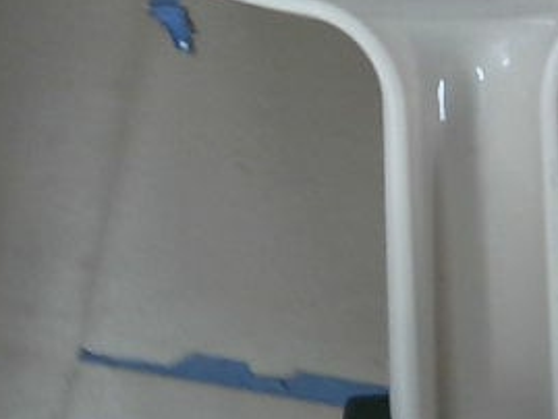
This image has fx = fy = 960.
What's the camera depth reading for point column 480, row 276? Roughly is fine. approx. 16cm
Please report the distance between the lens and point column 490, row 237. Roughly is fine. approx. 16cm
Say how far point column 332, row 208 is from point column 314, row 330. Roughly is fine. approx. 4cm
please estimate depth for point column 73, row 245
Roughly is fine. approx. 35cm
